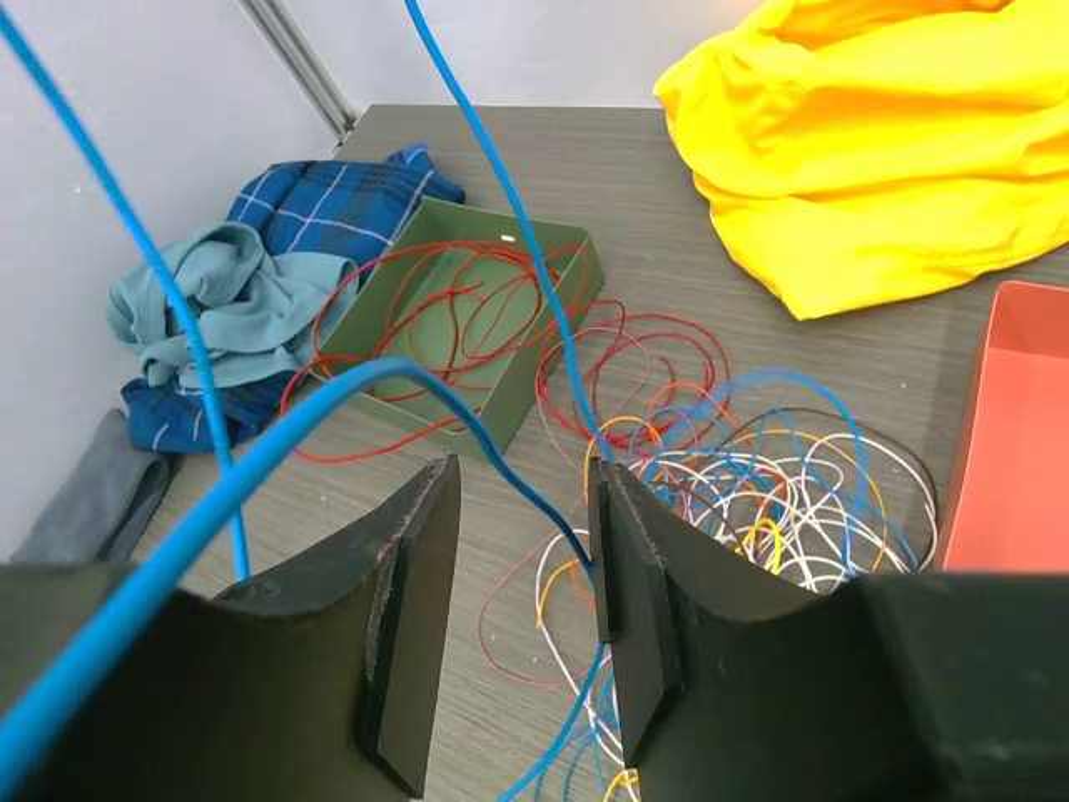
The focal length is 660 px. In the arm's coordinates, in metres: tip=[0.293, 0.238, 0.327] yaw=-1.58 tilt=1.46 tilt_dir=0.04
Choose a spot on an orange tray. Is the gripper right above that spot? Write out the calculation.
Orange tray: at (1004, 525)
Where the gripper would land: (704, 695)
Error right in the image ≈ 0.186 m
Error up in the image ≈ 0.083 m
Image right, in the arm's axes = (cos(yaw), sin(yaw)) = (cos(-1.58), sin(-1.58)) = (-0.009, -1.000)
Image up, in the arm's axes = (-sin(yaw), cos(yaw)) = (1.000, -0.009)
Move = error right × image right + error up × image up = 0.186 × (-0.009, -1.000) + 0.083 × (1.000, -0.009) = (0.081, -0.187) m
Goal = tip + move = (0.293, 0.238) + (0.081, -0.187) = (0.374, 0.051) m
Length of the move = √(0.081² + (-0.187)²) = 0.204 m
Lined up (within 0.02 m)? 0.204 ≥ 0.02, so no
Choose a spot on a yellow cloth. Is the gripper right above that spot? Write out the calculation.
Yellow cloth: at (874, 146)
Where the gripper would land: (704, 695)
Error right in the image ≈ 0.174 m
Error up in the image ≈ 0.336 m
Image right, in the arm's axes = (cos(yaw), sin(yaw)) = (cos(-1.58), sin(-1.58)) = (-0.009, -1.000)
Image up, in the arm's axes = (-sin(yaw), cos(yaw)) = (1.000, -0.009)
Move = error right × image right + error up × image up = 0.174 × (-0.009, -1.000) + 0.336 × (1.000, -0.009) = (0.334, -0.177) m
Goal = tip + move = (0.293, 0.238) + (0.334, -0.177) = (0.627, 0.061) m
Length of the move = √(0.334² + (-0.177)²) = 0.378 m
Lined up (within 0.02 m)? 0.378 ≥ 0.02, so no
